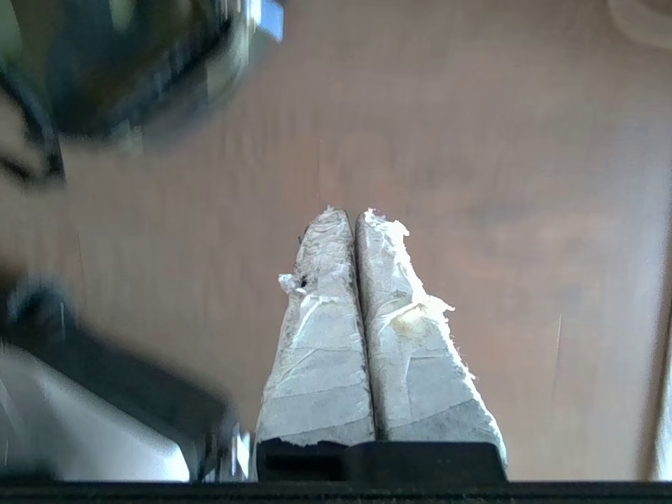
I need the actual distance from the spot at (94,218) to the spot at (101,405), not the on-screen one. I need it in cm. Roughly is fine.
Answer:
Looks like 29 centimetres.
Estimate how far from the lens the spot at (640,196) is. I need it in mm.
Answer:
Maybe 574 millimetres.
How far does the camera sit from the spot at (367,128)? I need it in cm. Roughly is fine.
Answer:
Its depth is about 54 centimetres.
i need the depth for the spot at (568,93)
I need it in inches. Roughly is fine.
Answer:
Maybe 21 inches.
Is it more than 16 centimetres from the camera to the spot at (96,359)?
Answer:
yes
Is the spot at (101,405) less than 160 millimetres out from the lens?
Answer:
no
